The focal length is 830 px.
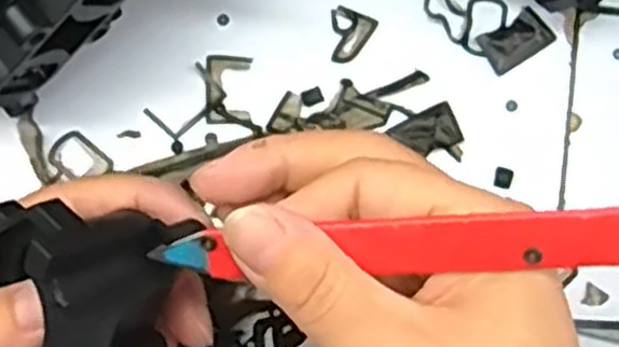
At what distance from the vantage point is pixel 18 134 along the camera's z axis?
1.072 ft

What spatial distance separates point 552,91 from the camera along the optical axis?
325 mm

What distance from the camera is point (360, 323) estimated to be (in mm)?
200

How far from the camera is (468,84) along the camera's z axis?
32.6 centimetres

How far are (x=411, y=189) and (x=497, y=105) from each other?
11.9cm

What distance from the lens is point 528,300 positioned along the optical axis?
0.671 ft

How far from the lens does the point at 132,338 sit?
241 millimetres

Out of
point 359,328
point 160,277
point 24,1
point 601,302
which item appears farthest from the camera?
point 601,302

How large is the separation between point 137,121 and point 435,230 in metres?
0.16

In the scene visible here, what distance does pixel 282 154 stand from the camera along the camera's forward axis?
243 millimetres

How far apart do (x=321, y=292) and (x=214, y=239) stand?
0.04 metres

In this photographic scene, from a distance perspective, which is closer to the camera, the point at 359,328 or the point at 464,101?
the point at 359,328

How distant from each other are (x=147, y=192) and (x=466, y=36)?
0.478 ft

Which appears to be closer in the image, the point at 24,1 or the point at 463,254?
the point at 463,254

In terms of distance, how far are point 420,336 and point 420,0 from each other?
0.567ft

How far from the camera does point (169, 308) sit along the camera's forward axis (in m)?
0.26

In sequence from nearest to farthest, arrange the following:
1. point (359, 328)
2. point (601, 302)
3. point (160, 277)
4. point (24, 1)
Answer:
point (359, 328) < point (160, 277) < point (24, 1) < point (601, 302)

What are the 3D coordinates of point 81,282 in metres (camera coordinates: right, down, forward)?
(-0.059, 0.028, 0.215)

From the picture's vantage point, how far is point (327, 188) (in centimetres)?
22.7

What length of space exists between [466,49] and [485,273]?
0.466 ft

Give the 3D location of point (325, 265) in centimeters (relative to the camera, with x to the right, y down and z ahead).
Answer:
(0.4, 2.3, 20.6)

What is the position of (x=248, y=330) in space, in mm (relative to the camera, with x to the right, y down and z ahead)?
(-23, 59, 310)

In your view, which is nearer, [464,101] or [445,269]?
[445,269]
